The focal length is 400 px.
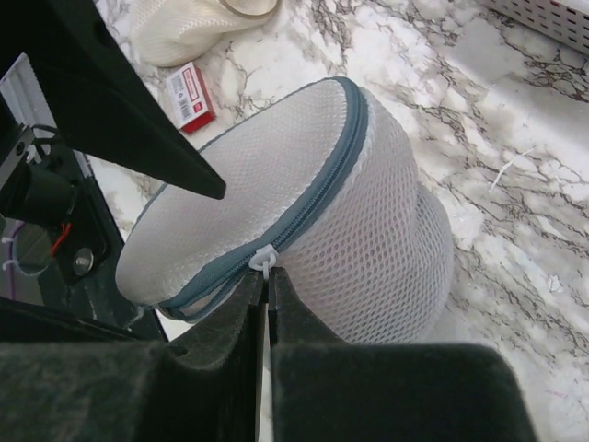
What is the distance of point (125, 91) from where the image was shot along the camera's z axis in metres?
0.14

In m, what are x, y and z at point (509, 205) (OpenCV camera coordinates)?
(0.147, -0.010, 0.274)

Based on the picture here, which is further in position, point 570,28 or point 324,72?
point 324,72

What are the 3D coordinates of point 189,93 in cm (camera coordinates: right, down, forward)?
(-10.8, -13.0, 40.5)

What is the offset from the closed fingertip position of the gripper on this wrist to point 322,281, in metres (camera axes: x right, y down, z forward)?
(0.021, 0.004, 0.007)

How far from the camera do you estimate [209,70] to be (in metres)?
0.42

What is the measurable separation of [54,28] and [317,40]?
0.29 m

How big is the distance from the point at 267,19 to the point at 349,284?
0.34 m

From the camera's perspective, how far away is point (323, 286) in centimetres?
15.7

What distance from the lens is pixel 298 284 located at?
150 millimetres

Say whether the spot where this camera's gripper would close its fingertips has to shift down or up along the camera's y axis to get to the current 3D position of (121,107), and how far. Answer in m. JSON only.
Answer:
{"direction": "up", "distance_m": 0.061}

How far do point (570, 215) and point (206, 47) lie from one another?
363mm

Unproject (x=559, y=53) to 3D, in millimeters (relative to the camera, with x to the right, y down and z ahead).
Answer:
(187, -118, 284)

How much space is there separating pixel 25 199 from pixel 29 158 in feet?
0.38

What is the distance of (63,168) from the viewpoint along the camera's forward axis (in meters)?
0.47

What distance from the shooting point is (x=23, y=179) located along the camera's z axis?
0.40 m

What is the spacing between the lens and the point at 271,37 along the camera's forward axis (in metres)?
0.40

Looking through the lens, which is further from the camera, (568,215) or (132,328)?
(132,328)

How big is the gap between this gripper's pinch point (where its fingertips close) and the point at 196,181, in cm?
5.5

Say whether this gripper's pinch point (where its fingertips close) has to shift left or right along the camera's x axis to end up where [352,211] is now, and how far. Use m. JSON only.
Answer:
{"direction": "right", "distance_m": 0.033}

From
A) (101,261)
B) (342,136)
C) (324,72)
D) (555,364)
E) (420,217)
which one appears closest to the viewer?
(342,136)

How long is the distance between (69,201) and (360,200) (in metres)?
0.40

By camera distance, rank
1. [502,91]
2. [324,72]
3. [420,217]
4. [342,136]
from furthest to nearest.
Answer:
[324,72] > [502,91] > [420,217] > [342,136]

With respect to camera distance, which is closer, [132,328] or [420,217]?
[420,217]

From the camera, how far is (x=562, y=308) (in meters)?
0.25

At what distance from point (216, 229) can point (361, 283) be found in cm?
6.5

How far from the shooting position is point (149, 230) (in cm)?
19.7
